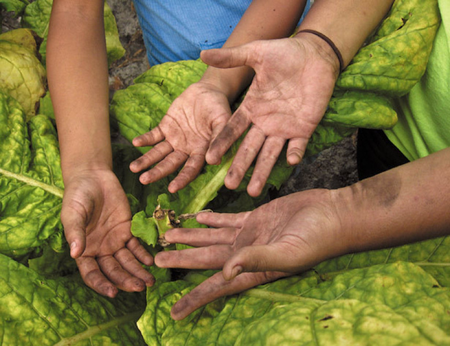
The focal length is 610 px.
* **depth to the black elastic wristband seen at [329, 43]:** 57.4 centimetres.
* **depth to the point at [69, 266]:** 61.7 centimetres.
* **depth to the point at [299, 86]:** 56.8 centimetres.
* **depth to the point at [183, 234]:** 50.9 centimetres.
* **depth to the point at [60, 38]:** 64.2 centimetres.
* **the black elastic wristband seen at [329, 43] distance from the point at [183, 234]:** 22.8 centimetres.
